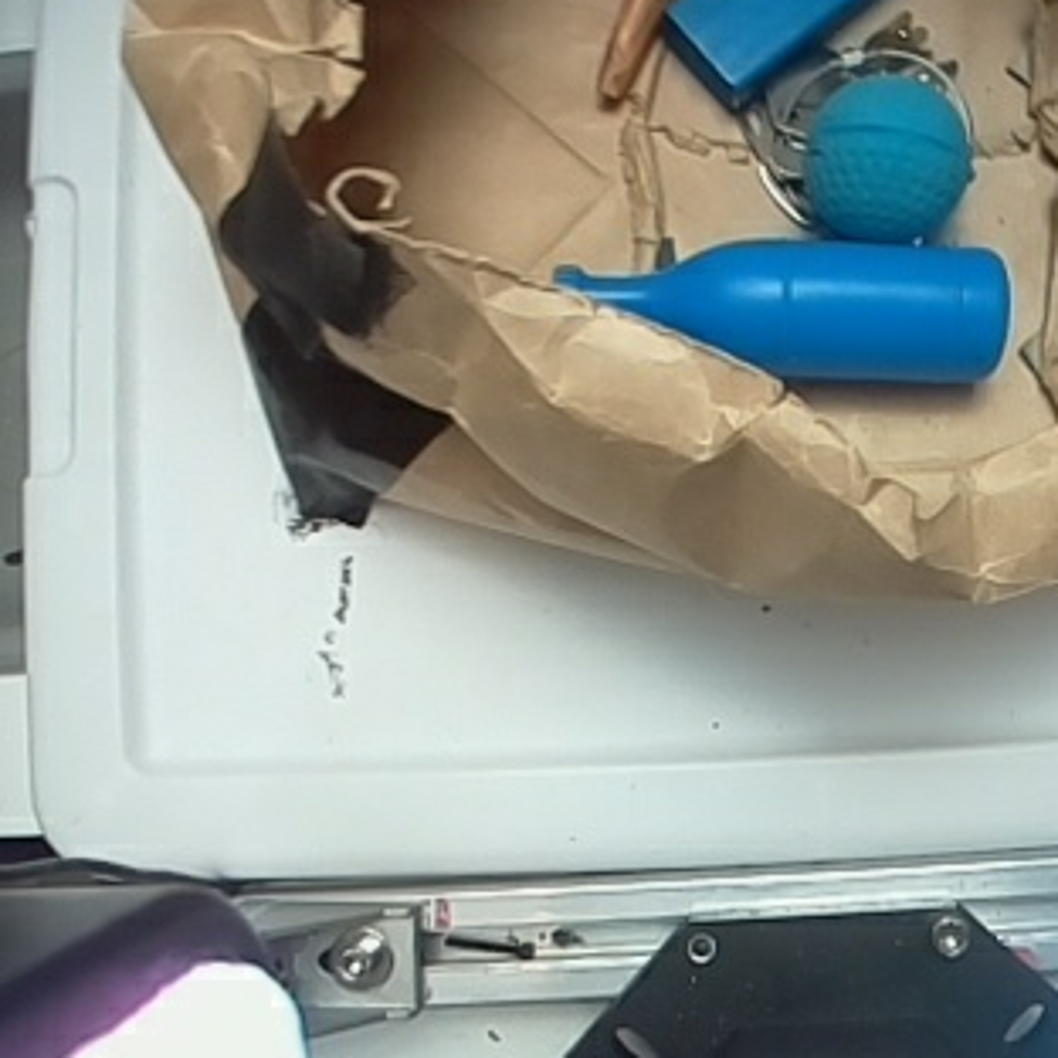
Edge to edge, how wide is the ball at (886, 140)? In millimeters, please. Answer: 40
